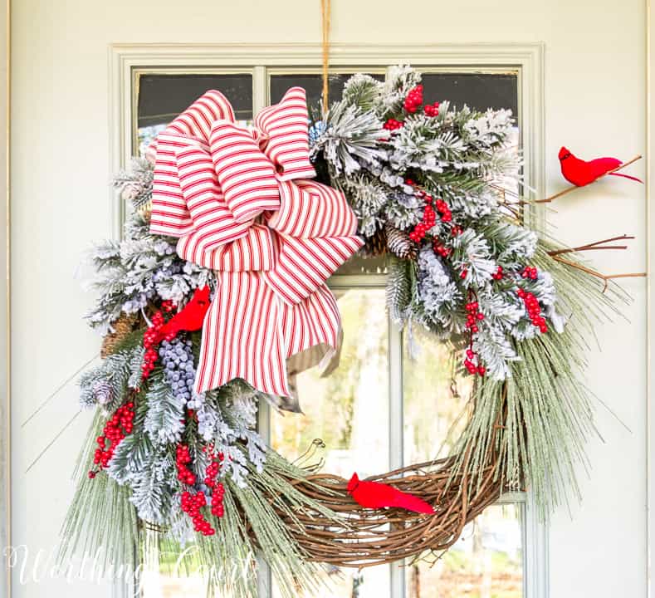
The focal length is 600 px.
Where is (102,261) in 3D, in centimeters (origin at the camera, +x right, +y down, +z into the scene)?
(-31, -5, 84)

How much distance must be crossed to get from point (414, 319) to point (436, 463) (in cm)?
22

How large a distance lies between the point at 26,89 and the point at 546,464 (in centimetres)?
98

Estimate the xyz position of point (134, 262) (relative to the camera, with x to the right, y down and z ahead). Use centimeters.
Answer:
(-26, -5, 82)

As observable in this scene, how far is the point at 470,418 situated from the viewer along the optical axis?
927mm

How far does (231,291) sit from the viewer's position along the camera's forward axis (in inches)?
32.3

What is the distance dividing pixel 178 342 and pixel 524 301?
472 millimetres

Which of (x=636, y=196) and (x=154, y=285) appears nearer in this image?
(x=154, y=285)

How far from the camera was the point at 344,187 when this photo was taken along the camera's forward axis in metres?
0.85

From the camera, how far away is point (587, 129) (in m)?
0.97

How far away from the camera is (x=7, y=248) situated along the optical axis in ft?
3.12

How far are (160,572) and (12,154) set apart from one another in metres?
0.71

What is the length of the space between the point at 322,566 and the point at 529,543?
13.3 inches

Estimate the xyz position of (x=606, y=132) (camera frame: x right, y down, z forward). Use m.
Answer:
(0.45, -0.27, 0.97)

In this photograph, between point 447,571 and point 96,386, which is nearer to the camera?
point 96,386

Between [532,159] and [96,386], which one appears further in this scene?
[532,159]

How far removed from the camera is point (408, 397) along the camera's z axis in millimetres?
989

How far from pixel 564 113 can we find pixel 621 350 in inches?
15.5

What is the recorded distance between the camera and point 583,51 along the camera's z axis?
3.20 ft

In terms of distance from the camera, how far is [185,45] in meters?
0.96

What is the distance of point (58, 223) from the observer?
96 cm
